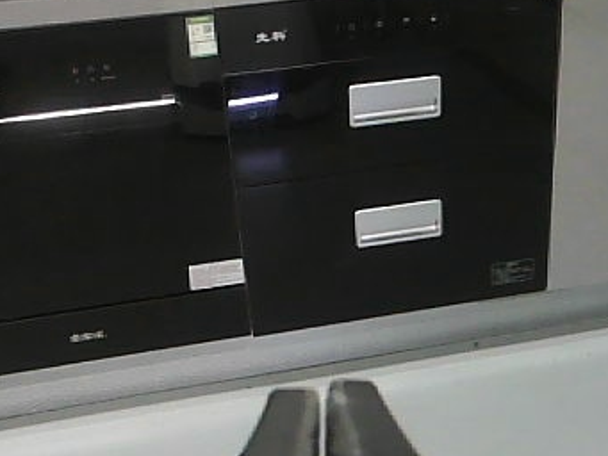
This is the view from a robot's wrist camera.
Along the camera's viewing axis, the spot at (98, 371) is 163.1 cm out.
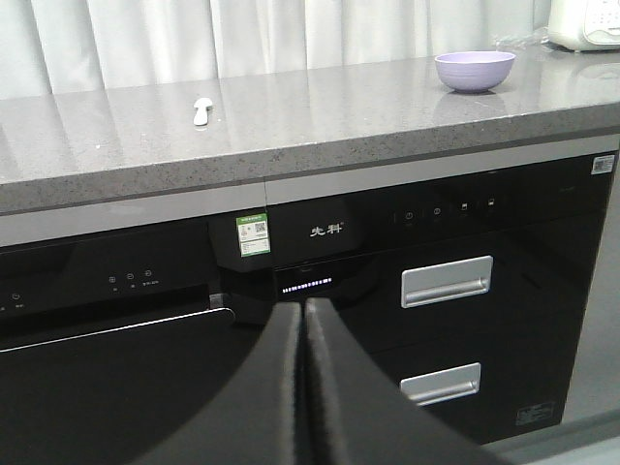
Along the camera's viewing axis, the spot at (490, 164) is 73.6 cm out.
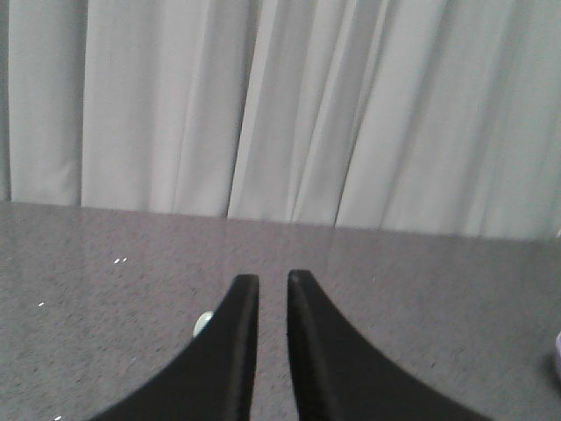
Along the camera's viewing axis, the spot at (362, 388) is 6.7 cm out.
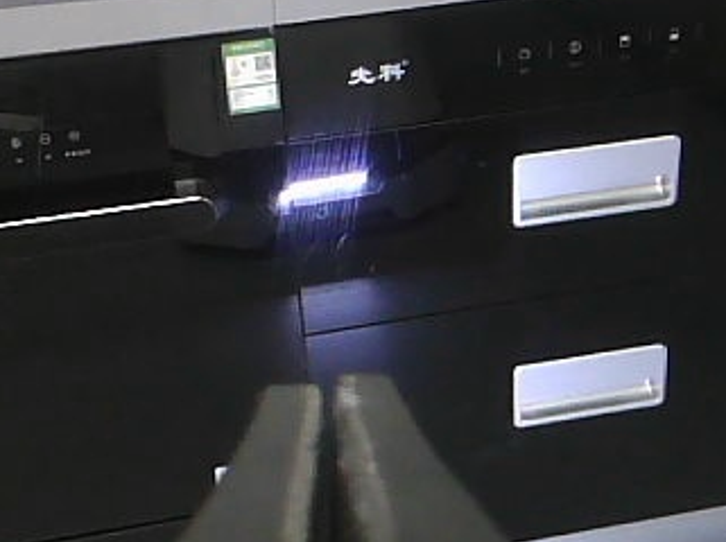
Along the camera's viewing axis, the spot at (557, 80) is 99.8 cm out.
